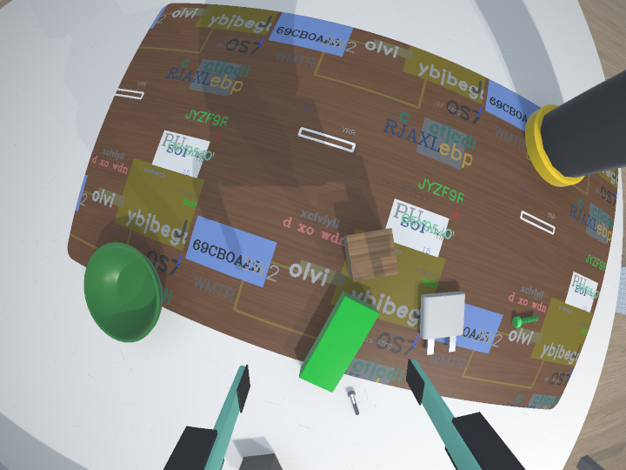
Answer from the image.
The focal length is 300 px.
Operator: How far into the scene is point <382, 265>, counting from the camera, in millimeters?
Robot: 225 millimeters.
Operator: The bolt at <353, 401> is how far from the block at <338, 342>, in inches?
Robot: 2.9 inches.
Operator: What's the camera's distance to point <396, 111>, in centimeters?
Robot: 26.0 centimeters.
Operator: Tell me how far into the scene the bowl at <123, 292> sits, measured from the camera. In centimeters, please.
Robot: 26.4 centimeters.
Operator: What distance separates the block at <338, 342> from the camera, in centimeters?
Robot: 23.7 centimeters.
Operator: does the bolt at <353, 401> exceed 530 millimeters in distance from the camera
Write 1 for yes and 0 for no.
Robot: 0
